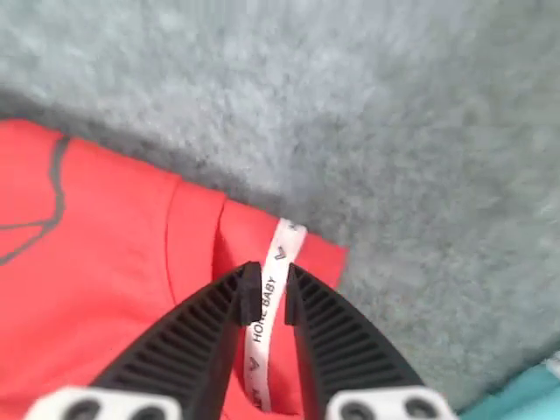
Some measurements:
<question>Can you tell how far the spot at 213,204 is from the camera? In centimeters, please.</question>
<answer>About 14.0 centimeters.</answer>
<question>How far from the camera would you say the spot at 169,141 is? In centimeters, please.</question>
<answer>About 14.1 centimeters from the camera.</answer>
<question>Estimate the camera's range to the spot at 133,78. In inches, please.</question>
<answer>About 5.3 inches.</answer>
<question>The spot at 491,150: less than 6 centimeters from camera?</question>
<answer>No.</answer>
